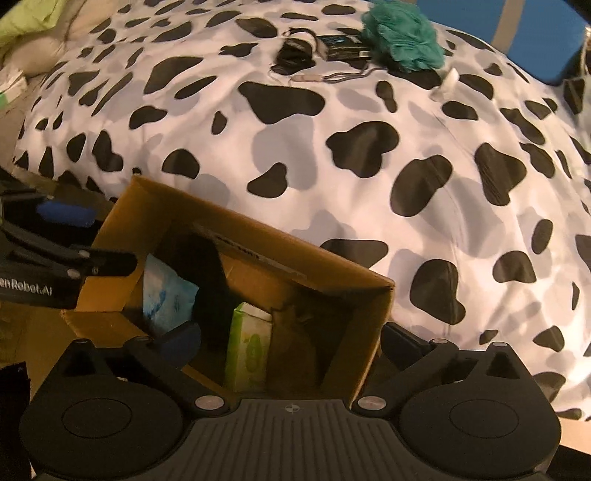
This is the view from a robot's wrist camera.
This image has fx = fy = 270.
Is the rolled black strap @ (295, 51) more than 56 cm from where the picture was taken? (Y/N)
N
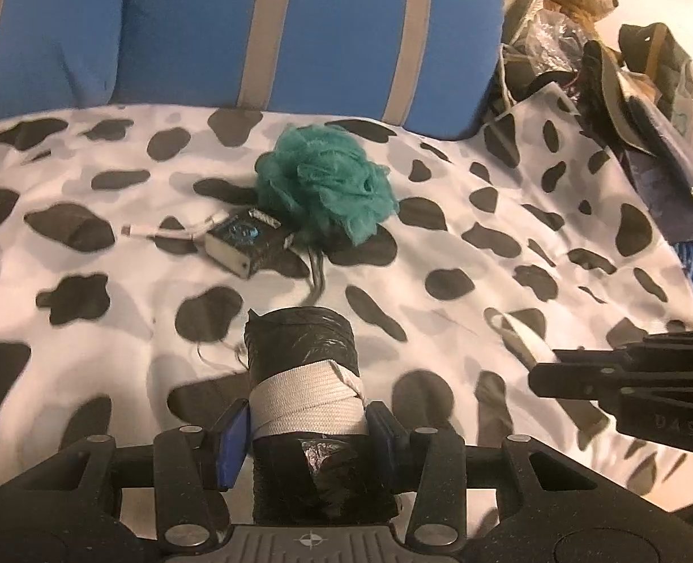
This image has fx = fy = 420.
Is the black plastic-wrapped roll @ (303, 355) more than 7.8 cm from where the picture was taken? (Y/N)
Y
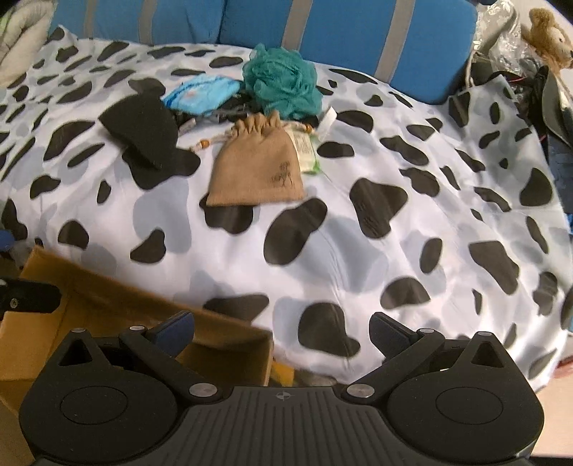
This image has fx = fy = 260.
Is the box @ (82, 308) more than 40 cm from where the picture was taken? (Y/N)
N
